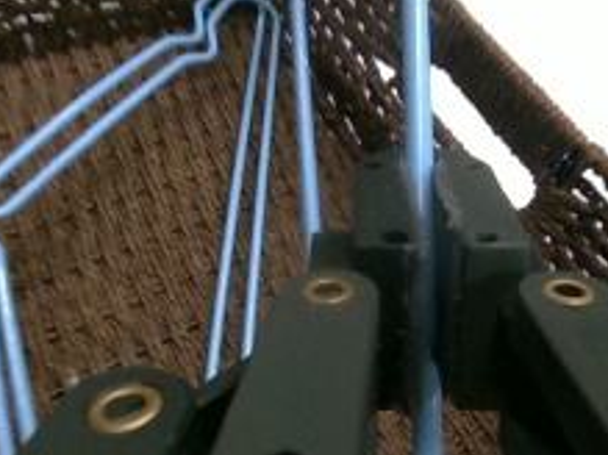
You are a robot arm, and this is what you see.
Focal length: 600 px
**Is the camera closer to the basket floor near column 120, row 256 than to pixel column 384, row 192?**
no

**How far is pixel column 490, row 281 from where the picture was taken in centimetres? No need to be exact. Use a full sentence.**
In this image, the depth of pixel column 490, row 281 is roughly 8 cm.

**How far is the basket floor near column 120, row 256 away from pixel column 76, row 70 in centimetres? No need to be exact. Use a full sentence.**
In the real scene, the basket floor near column 120, row 256 and pixel column 76, row 70 are separated by 11 cm, point to point.

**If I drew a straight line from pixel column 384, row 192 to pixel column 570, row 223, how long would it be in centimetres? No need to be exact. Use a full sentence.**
A straight line from pixel column 384, row 192 to pixel column 570, row 223 would be 16 cm long.

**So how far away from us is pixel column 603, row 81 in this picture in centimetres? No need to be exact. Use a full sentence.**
Along the camera's viewing axis, pixel column 603, row 81 is 44 cm out.

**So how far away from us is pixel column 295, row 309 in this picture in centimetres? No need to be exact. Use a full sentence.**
The distance between the lens and pixel column 295, row 309 is 8 cm.

